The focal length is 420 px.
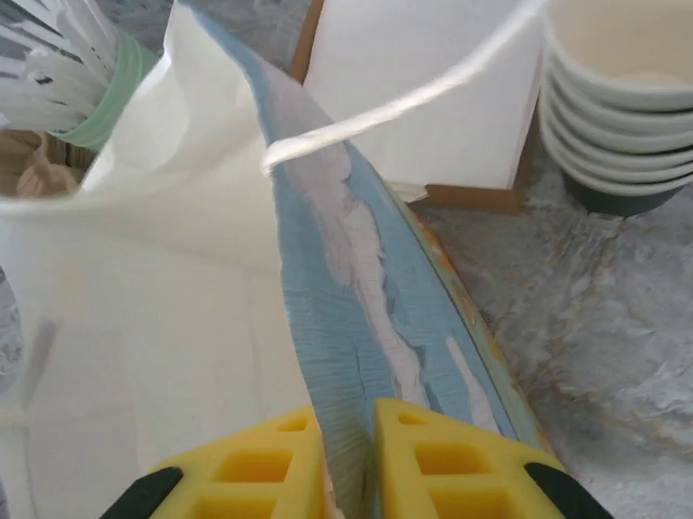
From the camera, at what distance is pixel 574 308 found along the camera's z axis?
0.967 feet

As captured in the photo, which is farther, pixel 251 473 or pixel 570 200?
pixel 570 200

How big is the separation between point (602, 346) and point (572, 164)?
14.2 centimetres

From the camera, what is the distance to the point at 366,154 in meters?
0.343

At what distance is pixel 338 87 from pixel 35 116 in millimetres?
231

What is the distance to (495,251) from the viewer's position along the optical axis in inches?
12.84

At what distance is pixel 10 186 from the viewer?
1.547 ft

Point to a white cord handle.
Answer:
(410, 103)

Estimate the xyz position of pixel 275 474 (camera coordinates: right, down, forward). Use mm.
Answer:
(-12, 37, 72)

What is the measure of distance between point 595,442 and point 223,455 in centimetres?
28.9

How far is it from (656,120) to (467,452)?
0.137m

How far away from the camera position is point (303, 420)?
8.1 centimetres

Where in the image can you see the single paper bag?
[162, 304]

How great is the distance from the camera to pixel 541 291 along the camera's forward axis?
30.6 cm

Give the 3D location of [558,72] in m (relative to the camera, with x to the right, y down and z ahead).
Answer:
(0.078, -0.070, 0.156)

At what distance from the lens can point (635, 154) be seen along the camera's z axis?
0.569 feet

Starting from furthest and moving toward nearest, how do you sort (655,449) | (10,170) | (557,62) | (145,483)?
(10,170)
(655,449)
(557,62)
(145,483)

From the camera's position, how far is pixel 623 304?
28.3 cm

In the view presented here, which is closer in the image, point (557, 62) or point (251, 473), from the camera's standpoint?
point (251, 473)
